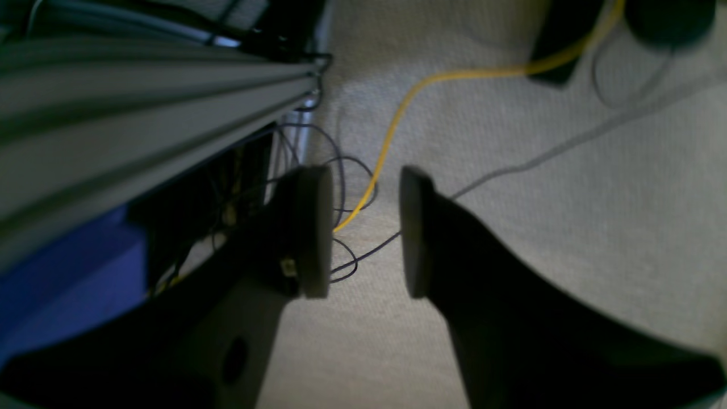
<question>Find the real distance, not the image one, between point (489, 200) and point (713, 188). Round it.</question>
<answer>Going straight from point (489, 200) to point (713, 188) covers 0.49 m.</answer>
<question>Tell me the distance from the viewpoint to point (709, 210). Round it.</question>
<answer>Point (709, 210) sits 0.69 m from the camera.</answer>
<question>Please determine how far apart point (510, 107) and point (316, 114) are. Round it.</question>
<answer>The direct distance between point (510, 107) and point (316, 114) works out to 0.37 m.</answer>
<question>What's the camera depth reading for point (713, 188)? Round it.</question>
<answer>The camera sees point (713, 188) at a depth of 0.66 m.</answer>
<question>Is the camera closer to point (587, 213) than to point (316, 114)? (yes/no)</question>
<answer>No.</answer>
<question>depth from camera for point (216, 208)
Round it.</question>
<answer>The distance from the camera to point (216, 208) is 0.61 m.</answer>
